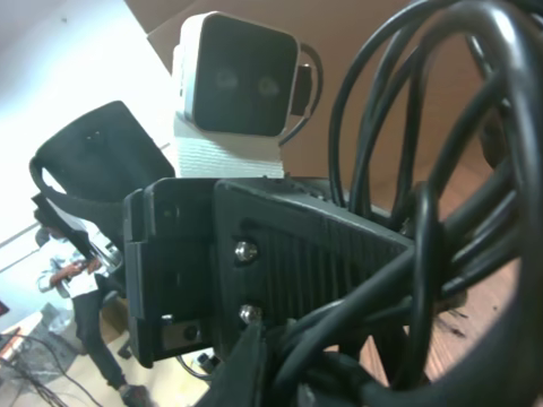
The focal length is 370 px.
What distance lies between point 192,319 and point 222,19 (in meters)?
0.112

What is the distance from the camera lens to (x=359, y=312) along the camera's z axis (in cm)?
8.3

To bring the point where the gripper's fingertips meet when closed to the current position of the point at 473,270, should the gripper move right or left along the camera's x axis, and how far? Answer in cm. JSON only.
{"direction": "right", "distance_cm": 3.8}

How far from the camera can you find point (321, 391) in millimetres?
61

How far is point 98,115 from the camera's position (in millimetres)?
196

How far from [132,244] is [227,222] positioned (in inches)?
1.48

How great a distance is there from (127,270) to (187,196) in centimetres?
3.7

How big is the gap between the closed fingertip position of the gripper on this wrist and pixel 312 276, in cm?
2.0

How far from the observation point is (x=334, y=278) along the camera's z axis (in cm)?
10.0

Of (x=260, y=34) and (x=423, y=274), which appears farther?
(x=260, y=34)

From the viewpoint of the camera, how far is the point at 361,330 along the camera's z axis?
0.084 metres

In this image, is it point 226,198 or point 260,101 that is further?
point 260,101

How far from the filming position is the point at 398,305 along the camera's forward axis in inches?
3.25

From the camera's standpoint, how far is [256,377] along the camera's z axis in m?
0.067

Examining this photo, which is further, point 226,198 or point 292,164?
point 292,164

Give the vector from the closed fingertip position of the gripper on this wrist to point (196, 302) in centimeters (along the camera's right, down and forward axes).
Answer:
(-3.1, 0.3, 4.5)

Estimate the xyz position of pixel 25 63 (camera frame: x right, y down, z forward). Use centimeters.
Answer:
(-134.5, -76.4, 201.6)

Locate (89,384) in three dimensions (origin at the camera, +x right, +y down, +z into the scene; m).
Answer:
(-1.000, 1.000, 2.028)

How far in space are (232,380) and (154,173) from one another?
0.163 metres

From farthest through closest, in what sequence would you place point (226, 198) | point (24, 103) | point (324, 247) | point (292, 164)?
point (24, 103) > point (292, 164) > point (226, 198) > point (324, 247)

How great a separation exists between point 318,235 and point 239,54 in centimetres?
8.0

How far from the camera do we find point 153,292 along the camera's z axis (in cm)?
13.4

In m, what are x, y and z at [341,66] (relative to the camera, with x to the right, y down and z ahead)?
(0.163, -0.321, 0.851)

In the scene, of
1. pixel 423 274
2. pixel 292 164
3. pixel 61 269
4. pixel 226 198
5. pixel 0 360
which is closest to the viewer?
pixel 423 274

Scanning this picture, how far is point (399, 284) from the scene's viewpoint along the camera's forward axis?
0.081 meters

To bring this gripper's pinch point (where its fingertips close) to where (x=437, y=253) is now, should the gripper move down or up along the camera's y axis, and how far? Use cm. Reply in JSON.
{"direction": "up", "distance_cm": 2.4}
